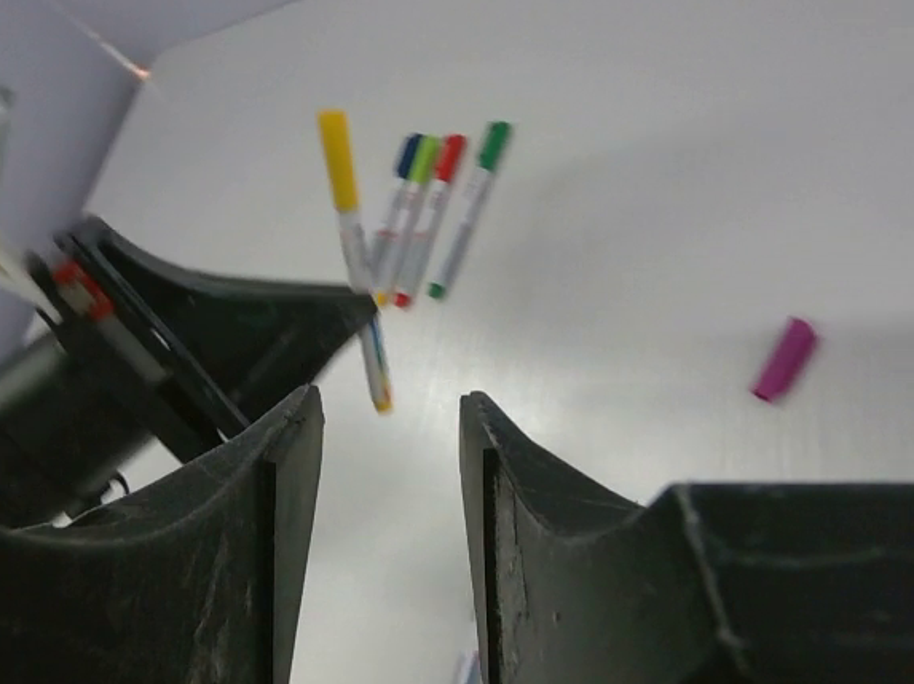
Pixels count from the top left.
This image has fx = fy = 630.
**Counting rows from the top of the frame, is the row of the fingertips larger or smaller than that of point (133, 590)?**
The row number is smaller for the fingertips.

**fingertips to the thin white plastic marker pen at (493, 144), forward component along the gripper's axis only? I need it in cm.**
It's 30.4 centimetres.

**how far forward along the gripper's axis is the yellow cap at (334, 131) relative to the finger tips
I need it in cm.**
Estimated 14.1 centimetres.

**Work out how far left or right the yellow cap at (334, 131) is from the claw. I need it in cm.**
3.1 centimetres to the left, roughly.

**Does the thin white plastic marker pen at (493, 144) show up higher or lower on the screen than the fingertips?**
In the picture, the thin white plastic marker pen at (493, 144) appears higher than the fingertips.

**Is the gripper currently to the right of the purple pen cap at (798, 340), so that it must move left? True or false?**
False.

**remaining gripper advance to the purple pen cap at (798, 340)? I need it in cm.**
It's 10.2 centimetres.

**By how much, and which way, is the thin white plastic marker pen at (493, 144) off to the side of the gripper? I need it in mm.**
About 58 millimetres to the right, I think.

